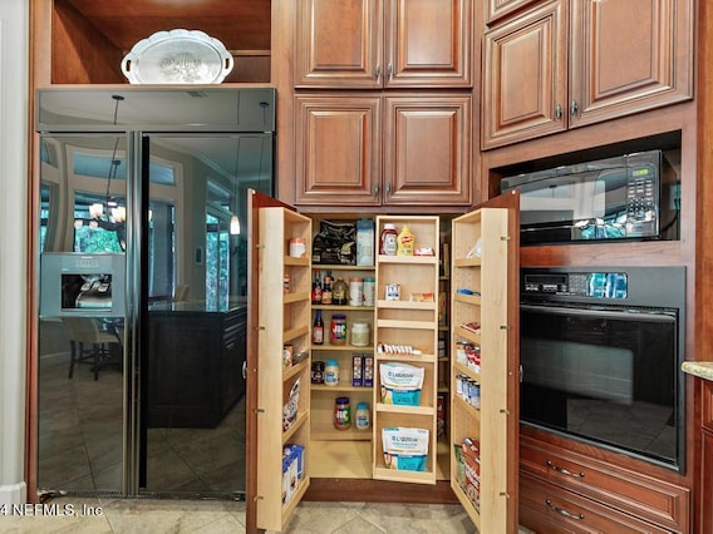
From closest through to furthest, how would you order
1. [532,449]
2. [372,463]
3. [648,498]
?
1. [648,498]
2. [532,449]
3. [372,463]

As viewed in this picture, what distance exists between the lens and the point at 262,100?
6.01ft

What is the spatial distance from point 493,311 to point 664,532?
3.24ft

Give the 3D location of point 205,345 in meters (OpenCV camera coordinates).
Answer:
(-0.75, 0.39, 1.82)

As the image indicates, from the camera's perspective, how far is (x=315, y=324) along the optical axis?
7.57ft

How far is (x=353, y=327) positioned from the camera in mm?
2288

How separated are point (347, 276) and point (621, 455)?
5.36 ft

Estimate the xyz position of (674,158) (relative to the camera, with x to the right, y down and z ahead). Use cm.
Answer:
(130, -44, 147)

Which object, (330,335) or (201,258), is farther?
(330,335)

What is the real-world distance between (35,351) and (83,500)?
32.2 inches

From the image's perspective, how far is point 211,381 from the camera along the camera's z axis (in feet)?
5.96

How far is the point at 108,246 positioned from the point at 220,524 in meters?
1.47

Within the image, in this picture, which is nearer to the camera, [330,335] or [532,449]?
[532,449]

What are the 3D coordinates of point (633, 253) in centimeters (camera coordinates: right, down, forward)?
(106, -5, 138)

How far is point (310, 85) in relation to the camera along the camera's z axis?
1835 millimetres

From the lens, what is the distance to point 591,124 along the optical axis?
1.48 metres

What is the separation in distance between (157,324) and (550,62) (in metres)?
2.20

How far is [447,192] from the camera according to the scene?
5.97ft

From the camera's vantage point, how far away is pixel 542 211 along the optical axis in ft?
5.33

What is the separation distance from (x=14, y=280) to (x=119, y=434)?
94cm

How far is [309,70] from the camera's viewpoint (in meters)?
1.84

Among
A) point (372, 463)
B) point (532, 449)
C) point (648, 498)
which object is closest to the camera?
point (648, 498)

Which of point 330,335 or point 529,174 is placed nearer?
point 529,174
